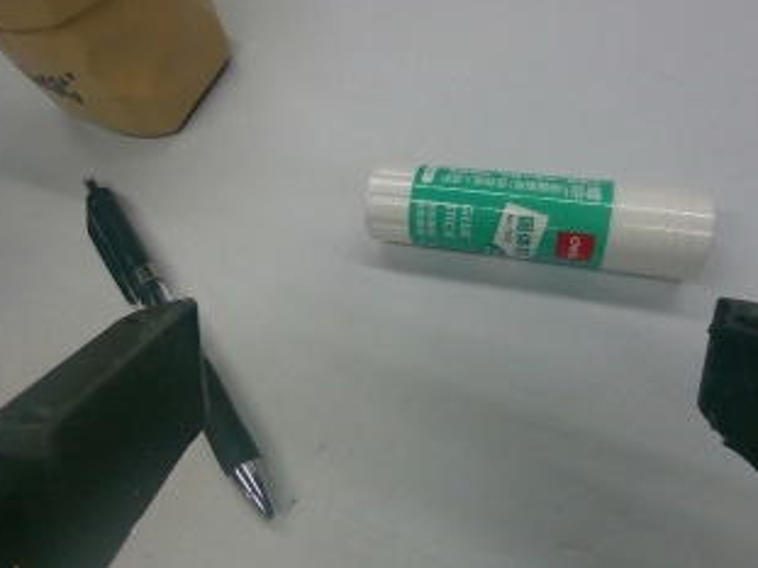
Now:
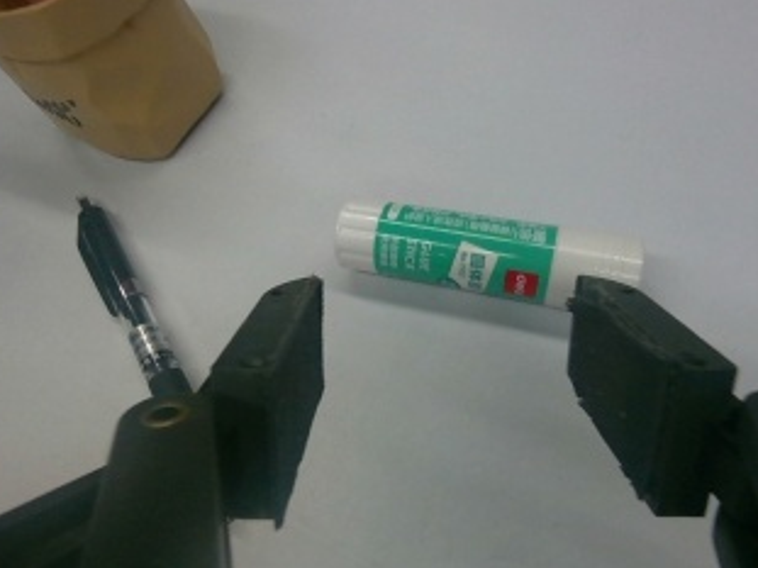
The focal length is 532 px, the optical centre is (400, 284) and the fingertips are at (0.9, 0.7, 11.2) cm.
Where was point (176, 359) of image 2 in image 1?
[201, 346]
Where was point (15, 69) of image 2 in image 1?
[5, 40]
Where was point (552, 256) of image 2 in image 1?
[610, 214]
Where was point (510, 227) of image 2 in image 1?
[560, 185]
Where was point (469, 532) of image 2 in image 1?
[530, 521]
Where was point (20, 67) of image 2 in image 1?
[10, 37]
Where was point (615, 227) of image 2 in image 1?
[671, 181]
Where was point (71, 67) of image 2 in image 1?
[66, 34]
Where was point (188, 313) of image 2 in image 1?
[210, 296]
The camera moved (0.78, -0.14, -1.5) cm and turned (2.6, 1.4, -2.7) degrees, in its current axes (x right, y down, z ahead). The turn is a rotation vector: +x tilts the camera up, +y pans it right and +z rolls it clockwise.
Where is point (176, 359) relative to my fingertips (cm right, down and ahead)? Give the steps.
In image 1: (201, 346)
Lens distortion: small
Without the rotation = (201, 346) rotated by (-2.6, -1.4, 2.7) degrees = (181, 361)
Shift in x = 181 - 176 = 5 px, too small to triangulate
Depth ≈ 18.3 cm
Right of the camera = (x - centre x) · depth / focal length = (176 - 400) · 18.3 / 532 = -7.7 cm
Down from the camera = (y - centre y) · depth / focal length = (359 - 284) · 18.3 / 532 = 2.6 cm
From the fingertips = (right, down, depth) - fingertips = (-7.7, 2.6, 18.3) - (0.9, 0.7, 11.2) = (-8.6, 1.9, 7.1) cm
Between the fingers? no
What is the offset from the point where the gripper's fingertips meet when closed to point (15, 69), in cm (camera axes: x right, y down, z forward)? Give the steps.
In image 1: (5, 40)
Lens distortion: small
Without the rotation = (5, 40) rotated by (-2.6, -1.4, 2.7) degrees = (4, 46)
Shift in y = 46 - 69 = -23 px
Pixels from centre = 46 - 284 = -238 px
Depth = (focal length · move down - pixels from centre · move ahead) / shift = (532 · (-0.14) - (-238) · (-1.5)) / (-23) = (-74.48 - 357) / (-23) = -431.48 / (-23) = 18.8 cm
Right of the camera ≈ -13.8 cm
Down from the camera ≈ -7.7 cm
From the fingertips = (right, down, depth) - fingertips = (-13.8, -7.7, 18.8) - (0.9, 0.7, 11.2) = (-14.7, -8.4, 7.6) cm
Between the fingers? no
